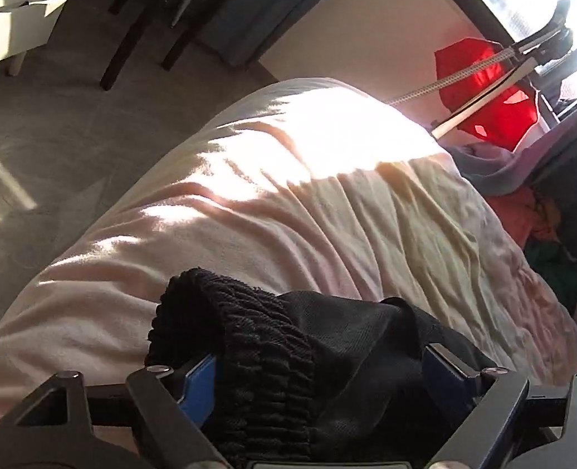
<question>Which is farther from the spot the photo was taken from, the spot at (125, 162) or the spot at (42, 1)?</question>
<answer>The spot at (125, 162) is further.</answer>
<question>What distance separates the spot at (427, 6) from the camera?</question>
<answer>Roughly 1387 millimetres.</answer>
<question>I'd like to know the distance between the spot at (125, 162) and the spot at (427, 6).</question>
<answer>Around 1237 millimetres.</answer>
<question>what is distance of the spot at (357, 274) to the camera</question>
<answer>301 millimetres or so.</answer>
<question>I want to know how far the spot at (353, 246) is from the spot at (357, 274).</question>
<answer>Just about 24 millimetres.</answer>
